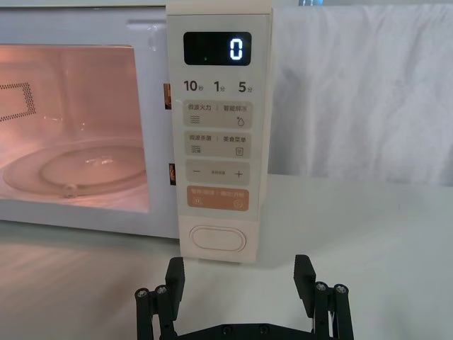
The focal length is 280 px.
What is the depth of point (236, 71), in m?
0.218
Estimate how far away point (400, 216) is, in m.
0.403
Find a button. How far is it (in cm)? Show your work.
Position in the image: (211, 237)
Edges: (189, 236), (245, 240)
Span in pixels = sqrt((245 - 189)^2 + (240 - 236)^2) = 56 px
True span: about 5.7 cm
Depth = focal length * true span / span in pixels = 280 * 5.7 / 56 = 28.5 cm
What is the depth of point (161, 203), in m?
0.276
